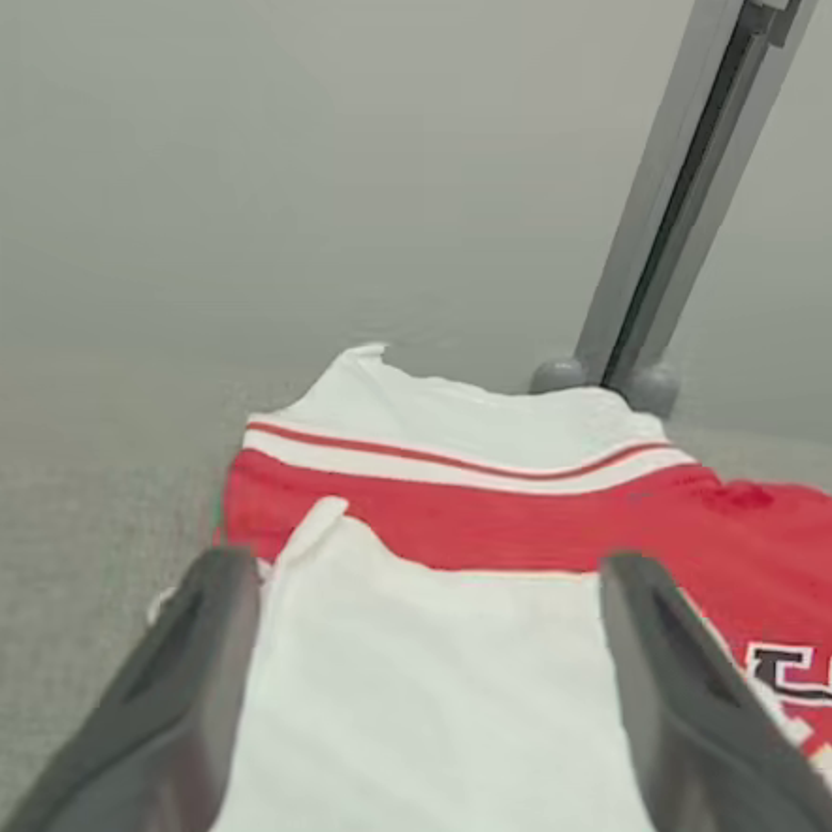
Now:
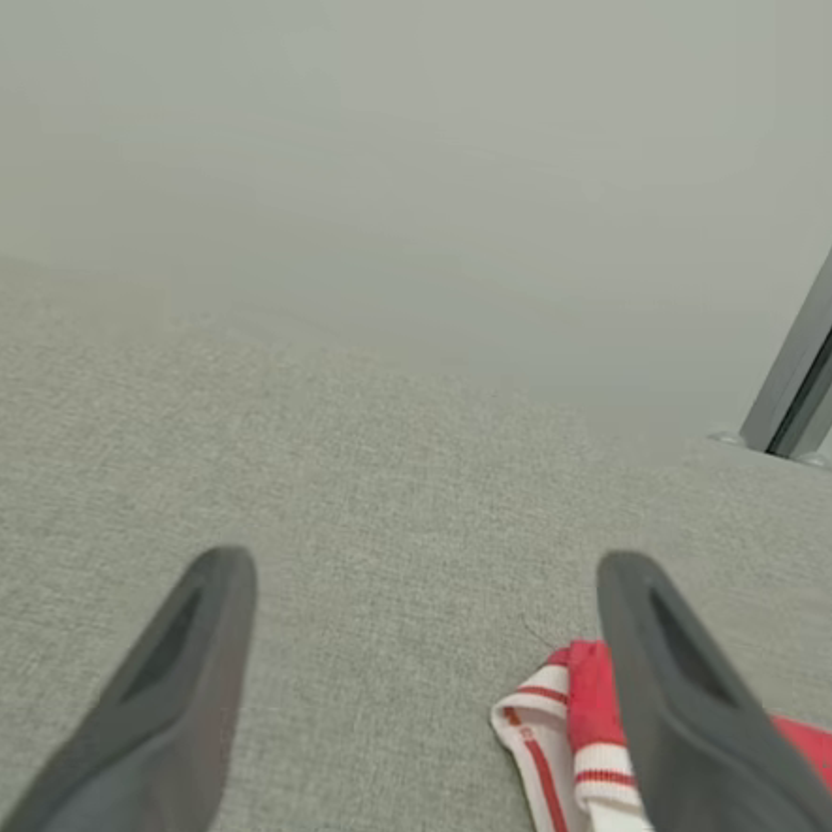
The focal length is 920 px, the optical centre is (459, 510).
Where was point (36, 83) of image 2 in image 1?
out of view
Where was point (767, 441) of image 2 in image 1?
[604, 362]
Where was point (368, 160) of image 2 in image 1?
[75, 85]
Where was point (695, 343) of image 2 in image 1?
[511, 262]
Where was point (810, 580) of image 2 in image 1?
hidden
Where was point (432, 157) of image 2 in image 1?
[156, 72]
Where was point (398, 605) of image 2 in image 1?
out of view
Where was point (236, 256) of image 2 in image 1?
out of view
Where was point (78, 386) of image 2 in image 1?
out of view
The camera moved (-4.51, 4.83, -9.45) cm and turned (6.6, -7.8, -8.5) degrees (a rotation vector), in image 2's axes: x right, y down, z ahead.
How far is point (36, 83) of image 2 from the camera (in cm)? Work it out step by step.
Match in image 1: out of view, so can't triangulate
Depth ≈ 65.4 cm
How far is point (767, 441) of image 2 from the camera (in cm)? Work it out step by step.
Match in image 1: (604, 362)
Lens distortion: small
Without the rotation = (604, 362) rotated by (-6.6, 7.8, 8.5) degrees = (747, 499)
Disparity in y = 499 - 441 = 58 px
Pixels from centre = 499 - 510 = -11 px
Depth = (focal length * move down - pixels from centre * move ahead) / disparity = (920 * 4.83 - (-11) * (-9.45)) / 58 = (4443.6 - 103.95) / 58 = 4339.65 / 58 = 74.8 cm
